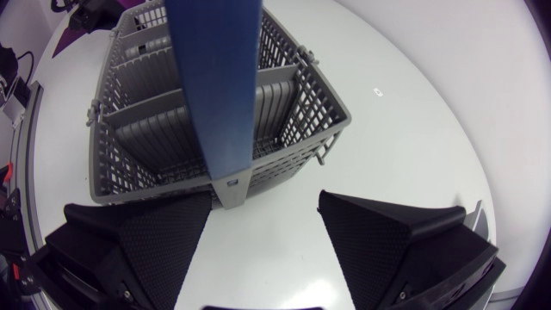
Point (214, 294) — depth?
Around 14.4 cm

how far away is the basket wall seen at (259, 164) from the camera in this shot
Around 9.6 cm

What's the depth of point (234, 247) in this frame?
Around 17.0 cm

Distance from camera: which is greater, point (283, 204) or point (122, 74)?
Point (283, 204)

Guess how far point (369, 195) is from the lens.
Around 21.4 cm

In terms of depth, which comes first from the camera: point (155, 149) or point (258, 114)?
Point (155, 149)

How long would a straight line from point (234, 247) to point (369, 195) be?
Around 16.9 cm

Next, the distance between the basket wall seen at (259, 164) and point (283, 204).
Around 11.5 cm

